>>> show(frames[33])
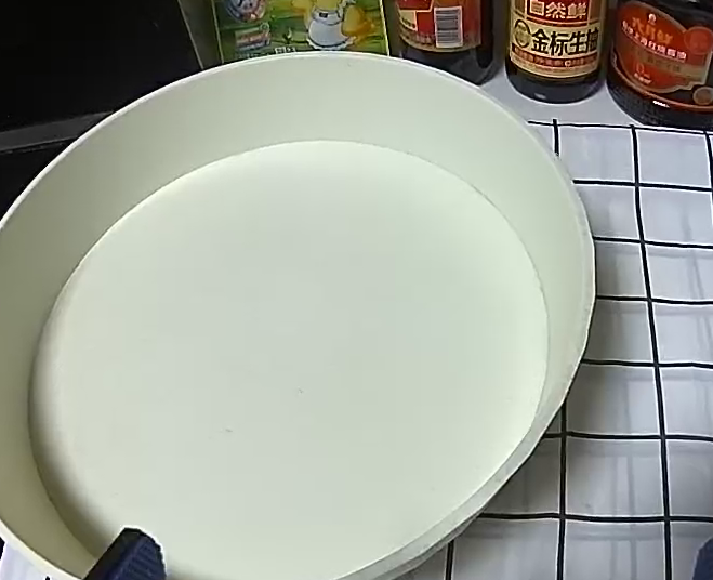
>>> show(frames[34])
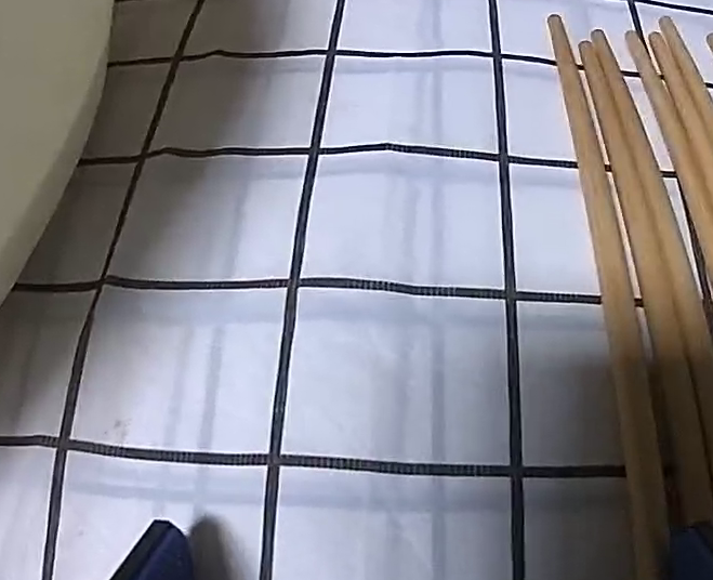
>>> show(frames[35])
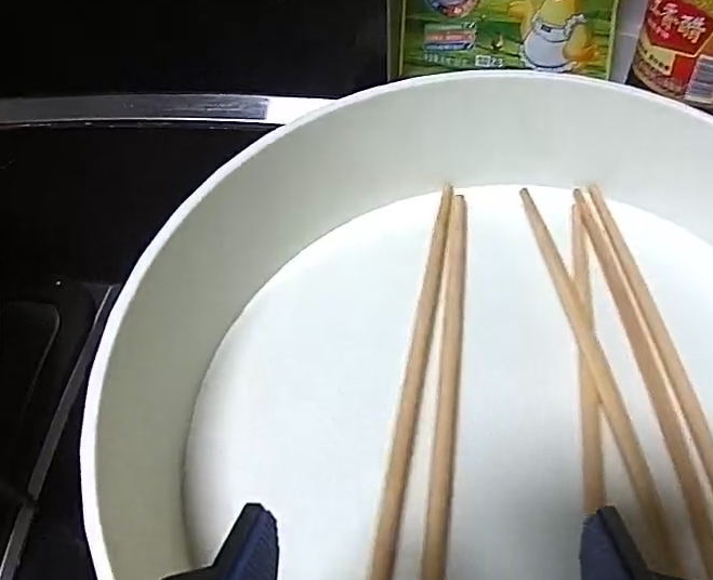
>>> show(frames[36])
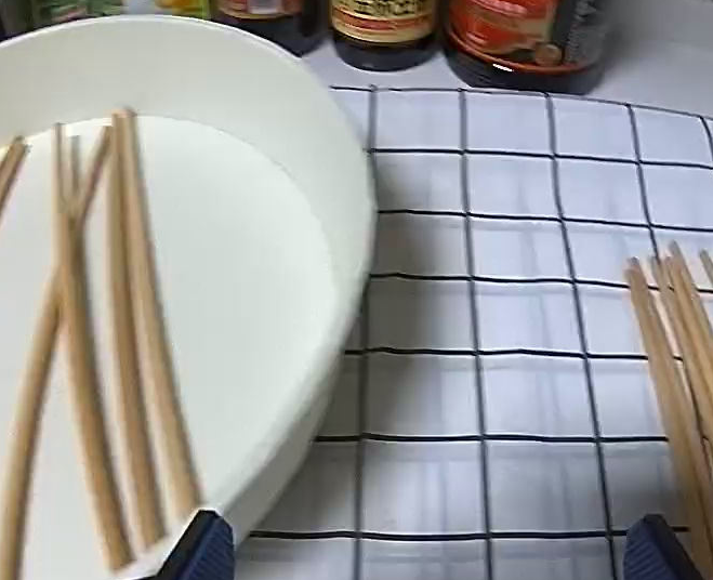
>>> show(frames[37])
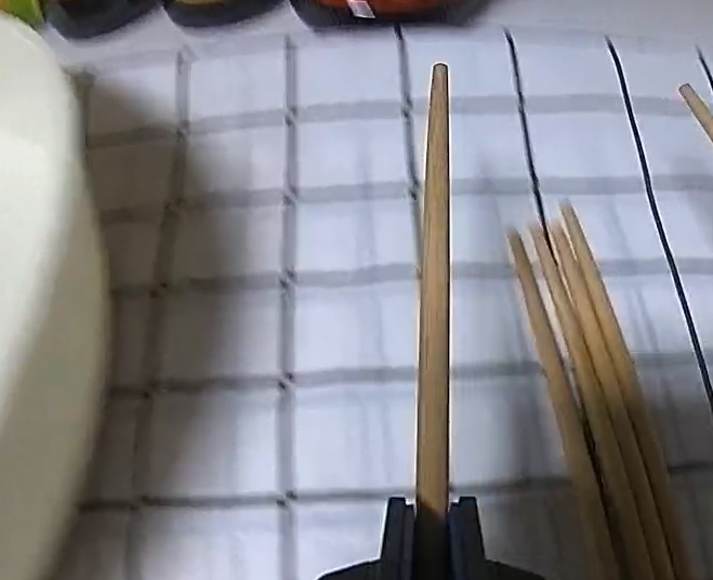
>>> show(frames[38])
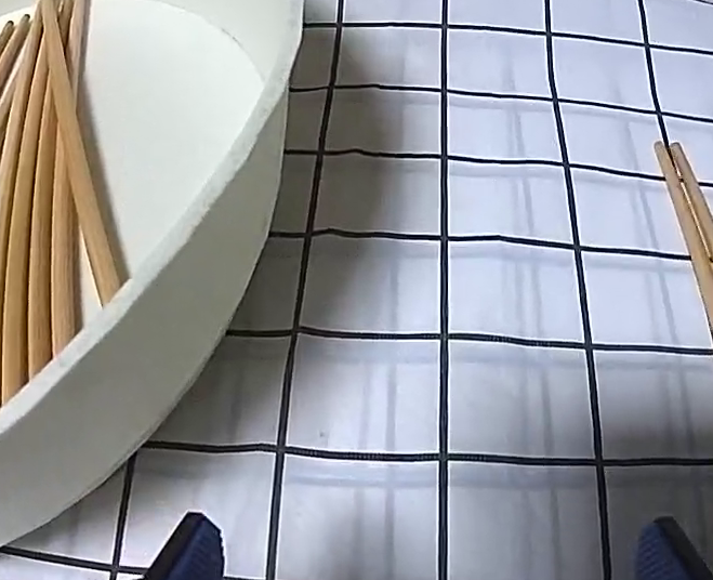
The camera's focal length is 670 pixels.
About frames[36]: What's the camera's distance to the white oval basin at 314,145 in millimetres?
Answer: Approx. 266 mm.
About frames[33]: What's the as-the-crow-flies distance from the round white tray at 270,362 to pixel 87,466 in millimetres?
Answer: Approx. 101 mm.
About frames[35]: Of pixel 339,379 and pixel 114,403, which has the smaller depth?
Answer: Pixel 114,403.
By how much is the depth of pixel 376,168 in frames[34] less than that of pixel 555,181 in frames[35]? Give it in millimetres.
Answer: 131 mm.
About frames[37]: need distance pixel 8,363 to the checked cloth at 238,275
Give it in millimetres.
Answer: Approx. 115 mm.
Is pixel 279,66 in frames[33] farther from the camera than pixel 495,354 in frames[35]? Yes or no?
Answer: Yes.
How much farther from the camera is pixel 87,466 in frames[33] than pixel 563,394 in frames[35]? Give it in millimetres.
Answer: 50 mm.
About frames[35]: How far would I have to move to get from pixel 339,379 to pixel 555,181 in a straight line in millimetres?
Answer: Approx. 137 mm.
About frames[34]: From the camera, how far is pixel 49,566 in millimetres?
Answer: Approx. 117 mm.
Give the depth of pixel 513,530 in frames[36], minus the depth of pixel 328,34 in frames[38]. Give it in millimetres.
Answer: -61 mm.
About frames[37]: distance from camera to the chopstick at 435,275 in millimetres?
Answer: Approx. 149 mm.
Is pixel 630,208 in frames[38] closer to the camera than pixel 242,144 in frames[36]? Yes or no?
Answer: Yes.
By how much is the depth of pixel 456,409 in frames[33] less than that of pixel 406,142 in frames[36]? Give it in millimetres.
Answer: 63 mm.
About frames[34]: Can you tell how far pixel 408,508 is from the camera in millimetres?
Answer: Approx. 120 mm.
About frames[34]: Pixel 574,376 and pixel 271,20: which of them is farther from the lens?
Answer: Pixel 271,20.
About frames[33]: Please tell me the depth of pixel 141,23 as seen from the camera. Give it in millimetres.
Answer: Approx. 416 mm.
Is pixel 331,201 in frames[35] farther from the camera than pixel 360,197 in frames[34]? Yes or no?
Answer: Yes.
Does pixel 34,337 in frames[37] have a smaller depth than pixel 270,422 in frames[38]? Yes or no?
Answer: Yes.
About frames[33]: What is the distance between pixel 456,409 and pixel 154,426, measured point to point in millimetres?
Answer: Approx. 137 mm.
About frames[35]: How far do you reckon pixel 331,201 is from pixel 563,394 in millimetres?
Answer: Approx. 122 mm.
